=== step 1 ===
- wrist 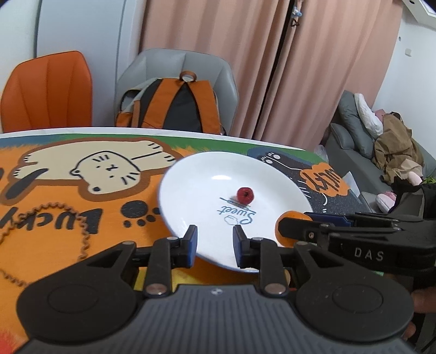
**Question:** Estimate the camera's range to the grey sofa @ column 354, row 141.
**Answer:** Around 1648 millimetres

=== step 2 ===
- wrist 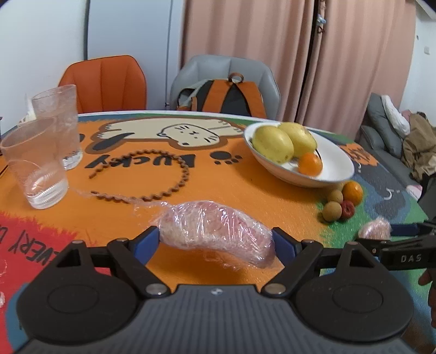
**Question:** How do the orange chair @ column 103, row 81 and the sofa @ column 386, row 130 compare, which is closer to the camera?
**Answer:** The orange chair

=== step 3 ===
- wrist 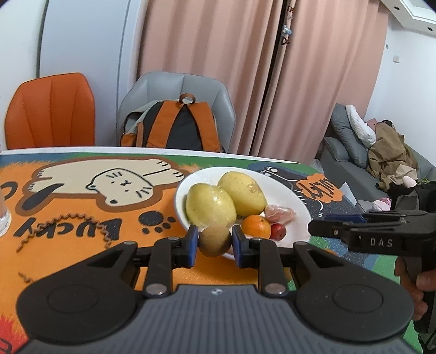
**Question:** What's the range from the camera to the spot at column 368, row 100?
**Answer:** Around 1798 millimetres

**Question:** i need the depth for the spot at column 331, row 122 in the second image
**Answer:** Around 1648 millimetres

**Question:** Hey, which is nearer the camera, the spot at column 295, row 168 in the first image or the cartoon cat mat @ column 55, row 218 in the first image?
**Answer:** The cartoon cat mat @ column 55, row 218 in the first image

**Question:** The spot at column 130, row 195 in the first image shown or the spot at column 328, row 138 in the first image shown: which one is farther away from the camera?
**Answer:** The spot at column 328, row 138 in the first image shown

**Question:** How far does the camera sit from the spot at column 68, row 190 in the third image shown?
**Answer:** Around 284 millimetres

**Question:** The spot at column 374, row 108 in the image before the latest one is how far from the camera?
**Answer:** Around 1548 millimetres

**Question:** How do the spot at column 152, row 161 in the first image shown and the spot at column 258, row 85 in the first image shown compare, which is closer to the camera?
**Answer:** The spot at column 152, row 161 in the first image shown

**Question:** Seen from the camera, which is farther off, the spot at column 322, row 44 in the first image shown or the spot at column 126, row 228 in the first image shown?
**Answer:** The spot at column 322, row 44 in the first image shown

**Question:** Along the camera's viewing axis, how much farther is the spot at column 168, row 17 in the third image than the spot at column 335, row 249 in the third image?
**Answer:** Around 739 millimetres

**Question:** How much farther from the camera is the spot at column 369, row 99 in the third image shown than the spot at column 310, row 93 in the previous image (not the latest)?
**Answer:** 329 millimetres

